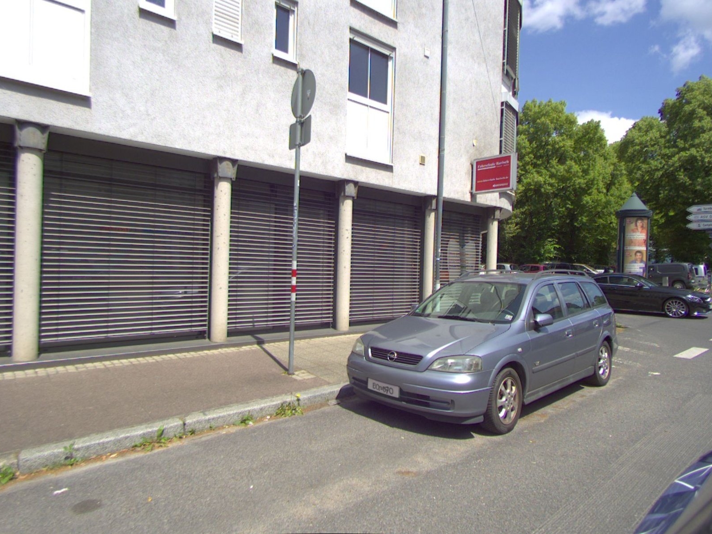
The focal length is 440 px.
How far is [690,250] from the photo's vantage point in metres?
32.4

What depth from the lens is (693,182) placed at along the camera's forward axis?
29.0 m

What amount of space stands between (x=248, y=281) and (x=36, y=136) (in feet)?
11.3

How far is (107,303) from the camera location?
232 inches

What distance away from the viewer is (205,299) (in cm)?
680

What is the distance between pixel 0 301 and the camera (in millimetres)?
5213

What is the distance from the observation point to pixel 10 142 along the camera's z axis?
16.7 feet

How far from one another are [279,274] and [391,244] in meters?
2.80

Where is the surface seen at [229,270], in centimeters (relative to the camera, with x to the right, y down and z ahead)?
(-207, 5, 709)

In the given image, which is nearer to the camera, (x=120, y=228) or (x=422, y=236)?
(x=120, y=228)

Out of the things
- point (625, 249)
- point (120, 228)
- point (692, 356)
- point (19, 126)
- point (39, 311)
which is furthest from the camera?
point (625, 249)

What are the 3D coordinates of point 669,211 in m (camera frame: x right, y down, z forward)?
(23.80, -4.12, 34.96)

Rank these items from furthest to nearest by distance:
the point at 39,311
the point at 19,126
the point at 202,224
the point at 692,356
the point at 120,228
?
the point at 692,356, the point at 202,224, the point at 120,228, the point at 39,311, the point at 19,126

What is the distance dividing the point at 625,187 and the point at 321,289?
154ft

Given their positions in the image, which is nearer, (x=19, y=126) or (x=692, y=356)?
(x=19, y=126)

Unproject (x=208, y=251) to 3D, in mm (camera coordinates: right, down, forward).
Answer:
(-2326, -232, 6839)

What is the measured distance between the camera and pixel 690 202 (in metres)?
31.2

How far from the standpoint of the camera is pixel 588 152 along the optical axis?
41.2m

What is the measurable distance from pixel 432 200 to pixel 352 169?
2363mm

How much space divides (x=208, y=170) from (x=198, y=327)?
2.32m

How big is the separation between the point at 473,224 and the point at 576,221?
42.3 metres

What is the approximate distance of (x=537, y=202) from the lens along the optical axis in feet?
131

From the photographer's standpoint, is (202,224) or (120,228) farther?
(202,224)
